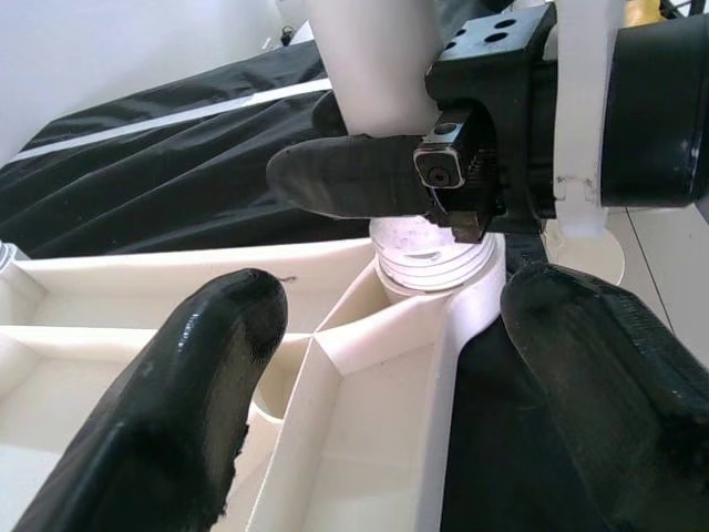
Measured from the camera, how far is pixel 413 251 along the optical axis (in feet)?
0.61

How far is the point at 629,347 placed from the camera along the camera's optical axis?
6.3cm

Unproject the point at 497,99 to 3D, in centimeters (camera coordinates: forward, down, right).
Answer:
(10.5, -3.9, 3.3)

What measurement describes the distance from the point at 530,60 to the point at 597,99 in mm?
17

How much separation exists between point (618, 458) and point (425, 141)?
78 millimetres

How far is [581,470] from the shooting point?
72mm

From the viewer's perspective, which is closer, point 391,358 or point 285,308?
point 285,308

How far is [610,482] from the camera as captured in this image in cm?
6.5

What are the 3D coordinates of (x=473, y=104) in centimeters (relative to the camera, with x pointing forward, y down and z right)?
(11.0, -4.0, 2.8)

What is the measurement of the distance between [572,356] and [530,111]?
0.190 feet

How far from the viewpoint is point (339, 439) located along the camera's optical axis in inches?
7.76

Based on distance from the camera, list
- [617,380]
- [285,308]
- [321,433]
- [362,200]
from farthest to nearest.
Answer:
[321,433], [362,200], [285,308], [617,380]

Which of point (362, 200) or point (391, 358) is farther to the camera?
point (391, 358)

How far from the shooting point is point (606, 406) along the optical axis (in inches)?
2.57

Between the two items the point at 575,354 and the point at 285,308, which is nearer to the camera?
the point at 575,354

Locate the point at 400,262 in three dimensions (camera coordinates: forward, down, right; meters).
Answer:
(0.195, -0.002, 0.018)

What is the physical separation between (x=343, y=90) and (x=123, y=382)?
107 millimetres

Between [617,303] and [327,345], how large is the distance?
0.491 feet

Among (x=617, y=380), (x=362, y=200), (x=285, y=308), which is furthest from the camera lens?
(x=362, y=200)

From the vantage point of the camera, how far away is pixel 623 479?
63mm

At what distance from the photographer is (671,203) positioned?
0.319ft

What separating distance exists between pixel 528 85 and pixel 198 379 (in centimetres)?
9.0

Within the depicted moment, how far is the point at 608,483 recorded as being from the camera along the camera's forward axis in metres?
0.07
